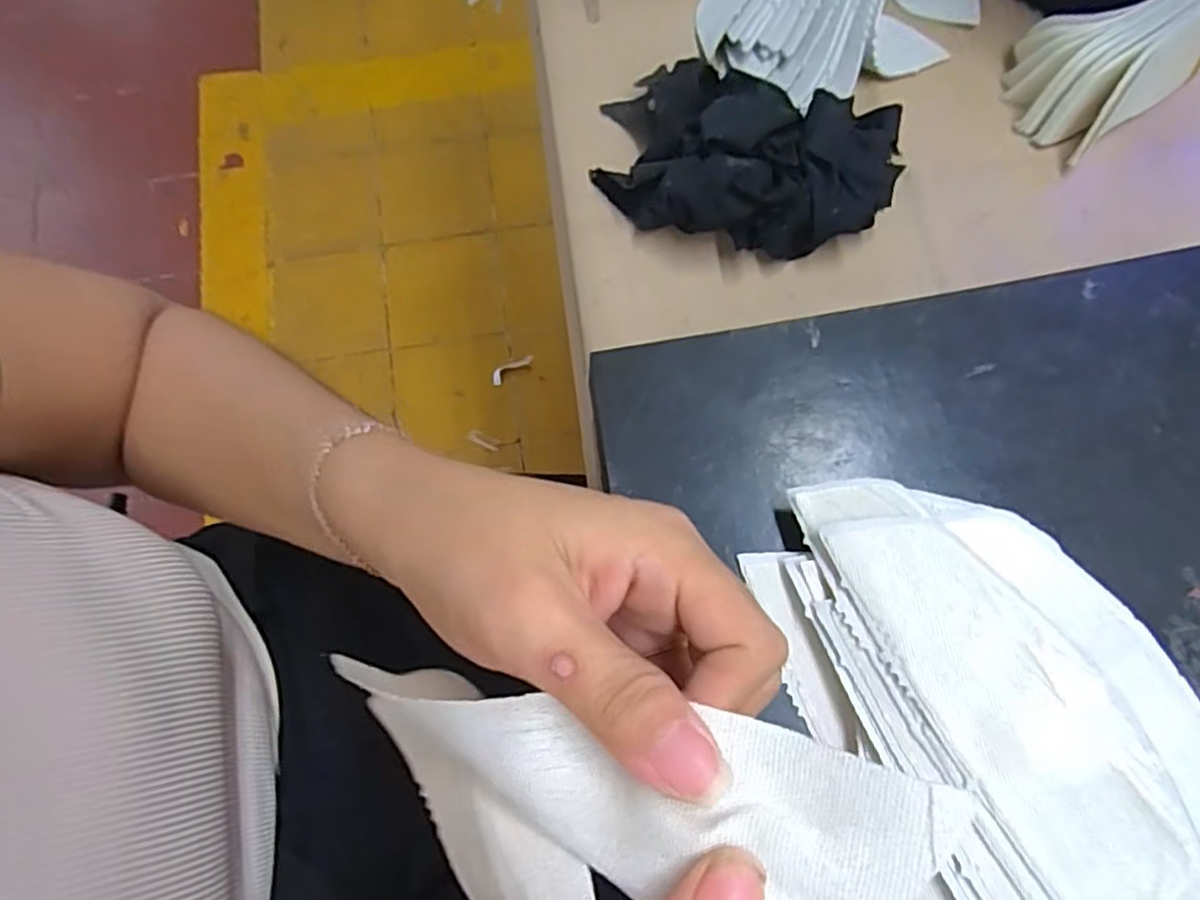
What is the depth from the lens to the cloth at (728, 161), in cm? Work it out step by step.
Edges: (601, 106), (902, 173)
Real span parallel to the image plane ≈ 15.2 cm
Span in the image = √((902 − 601)² + (173 − 106)²) = 308 px
Focal length ≈ 680 px
Distance from the camera = focal length × real span ÷ span in the image = 680 × 15.2 ÷ 308 = 33.6 cm
